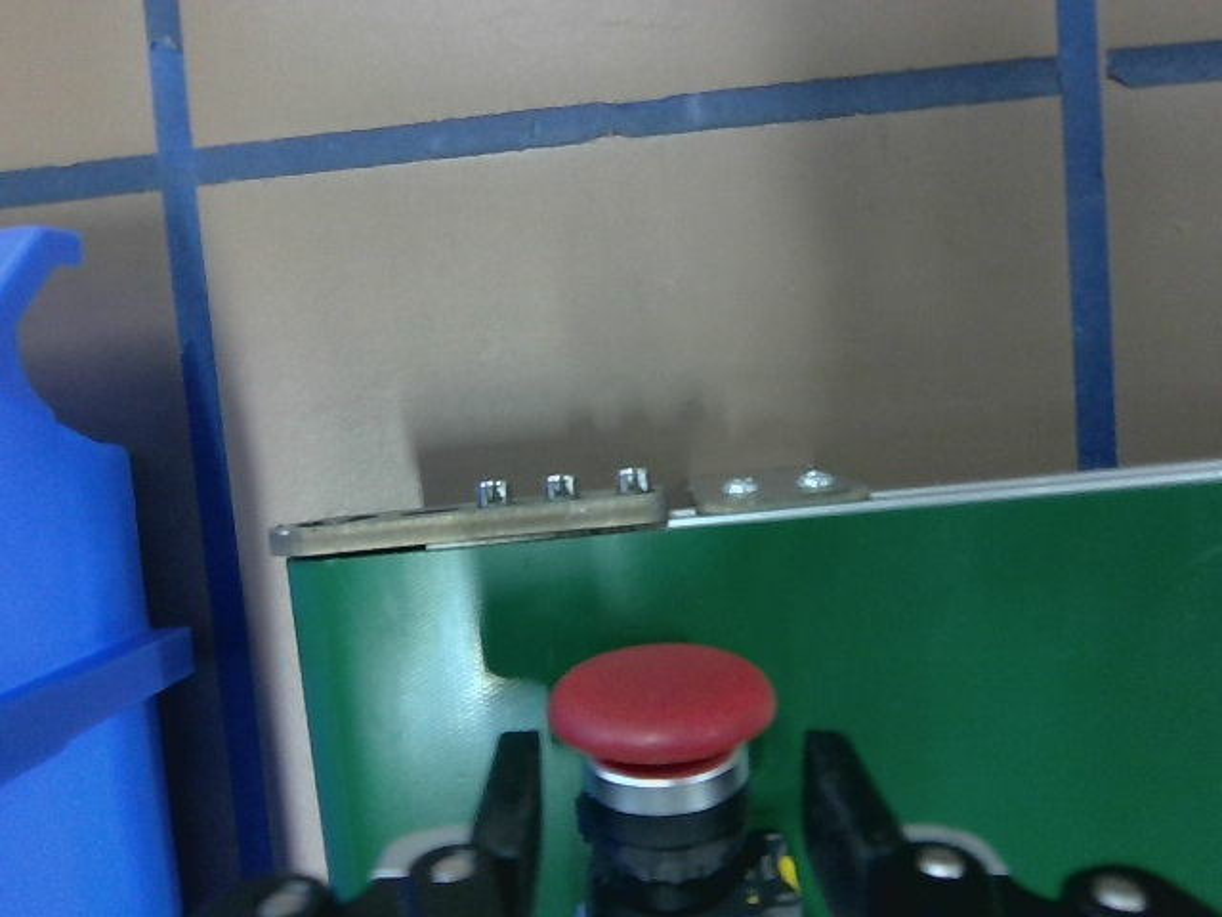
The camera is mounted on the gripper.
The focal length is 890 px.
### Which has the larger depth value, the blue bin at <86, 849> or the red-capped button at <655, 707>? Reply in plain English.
The blue bin is further.

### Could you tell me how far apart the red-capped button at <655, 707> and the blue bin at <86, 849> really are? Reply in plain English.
Looks like 16.1 centimetres.

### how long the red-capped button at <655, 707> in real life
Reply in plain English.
3.9 centimetres.

